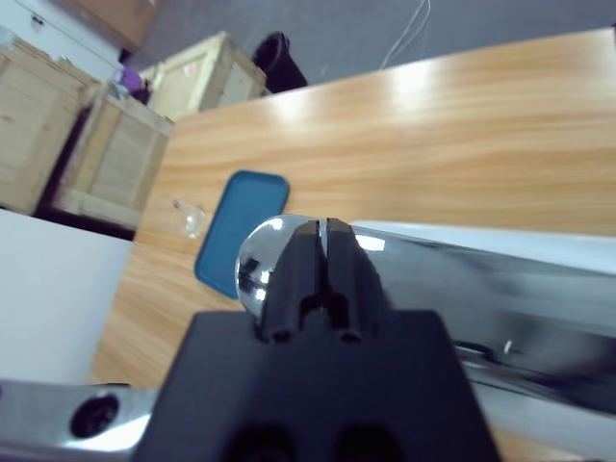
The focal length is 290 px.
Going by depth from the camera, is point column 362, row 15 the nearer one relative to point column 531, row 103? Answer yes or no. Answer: no
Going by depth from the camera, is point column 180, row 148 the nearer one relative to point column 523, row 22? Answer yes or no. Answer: yes
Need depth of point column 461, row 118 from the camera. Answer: 37.8 centimeters
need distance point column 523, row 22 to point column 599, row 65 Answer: 107.7 centimeters
